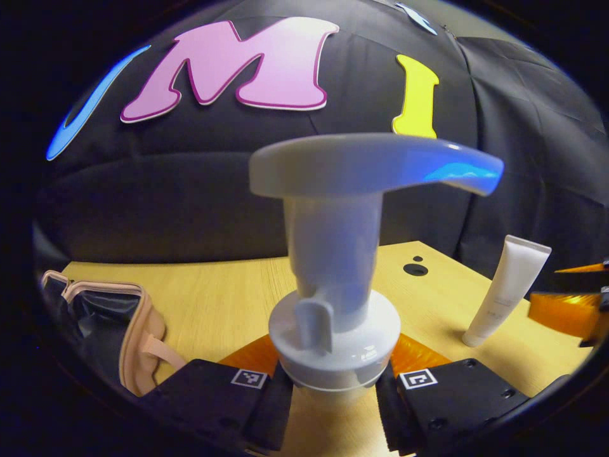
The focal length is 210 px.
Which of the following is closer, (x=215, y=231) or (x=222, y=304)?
(x=222, y=304)

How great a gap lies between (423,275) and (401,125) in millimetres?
371

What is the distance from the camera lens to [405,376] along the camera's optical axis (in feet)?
0.180

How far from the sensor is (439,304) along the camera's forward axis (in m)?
0.274

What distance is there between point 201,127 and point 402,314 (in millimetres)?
455

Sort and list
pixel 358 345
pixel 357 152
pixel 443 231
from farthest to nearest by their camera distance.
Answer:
pixel 443 231 > pixel 358 345 > pixel 357 152

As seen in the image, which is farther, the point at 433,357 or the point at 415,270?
the point at 415,270

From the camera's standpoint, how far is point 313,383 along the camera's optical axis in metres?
0.063

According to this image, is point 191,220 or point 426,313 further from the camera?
point 191,220

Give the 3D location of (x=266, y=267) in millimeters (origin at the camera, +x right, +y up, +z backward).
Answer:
(-79, -87, -402)

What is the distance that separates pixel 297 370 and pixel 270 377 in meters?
0.019

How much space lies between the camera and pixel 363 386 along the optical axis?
62 mm

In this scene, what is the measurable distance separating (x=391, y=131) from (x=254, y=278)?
1.416ft

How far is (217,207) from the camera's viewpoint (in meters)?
0.336

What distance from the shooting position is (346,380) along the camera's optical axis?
0.057 metres

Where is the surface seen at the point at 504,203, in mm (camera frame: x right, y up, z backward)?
(667, 107, -445)

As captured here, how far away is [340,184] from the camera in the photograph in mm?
40

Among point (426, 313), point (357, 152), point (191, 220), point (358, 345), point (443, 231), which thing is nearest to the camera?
point (357, 152)

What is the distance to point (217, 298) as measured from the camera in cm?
30.2

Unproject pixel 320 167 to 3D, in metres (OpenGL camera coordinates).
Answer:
(0.003, 0.014, -0.040)

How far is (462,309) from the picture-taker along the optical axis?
24.8cm

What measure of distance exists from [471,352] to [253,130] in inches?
19.51

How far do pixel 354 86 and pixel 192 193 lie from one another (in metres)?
0.366
